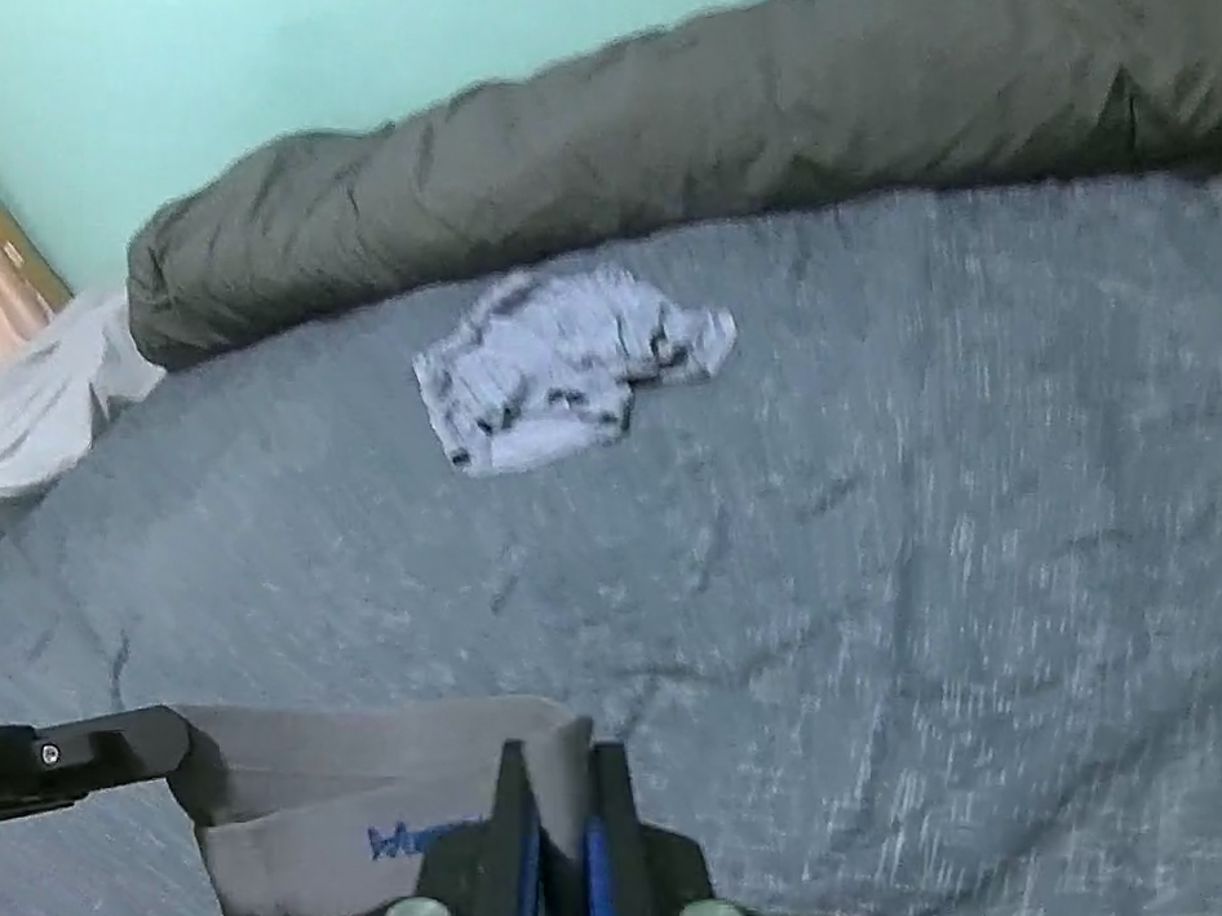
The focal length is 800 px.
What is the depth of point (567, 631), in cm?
41.5
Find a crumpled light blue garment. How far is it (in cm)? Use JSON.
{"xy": [575, 376], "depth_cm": 58.0}
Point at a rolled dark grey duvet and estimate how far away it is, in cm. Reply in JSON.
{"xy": [820, 79], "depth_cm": 56.0}
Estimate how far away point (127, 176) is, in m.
1.253
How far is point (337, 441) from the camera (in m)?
0.696
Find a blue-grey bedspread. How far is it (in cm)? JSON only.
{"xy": [1076, 647], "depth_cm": 27.3}
